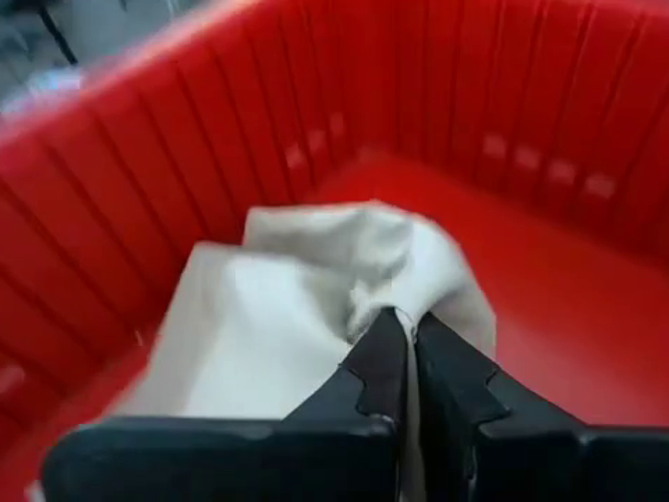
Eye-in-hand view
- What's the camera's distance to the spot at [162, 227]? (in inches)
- Approx. 13.7 inches.
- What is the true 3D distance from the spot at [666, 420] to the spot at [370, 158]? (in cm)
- Approx. 36.0 centimetres.
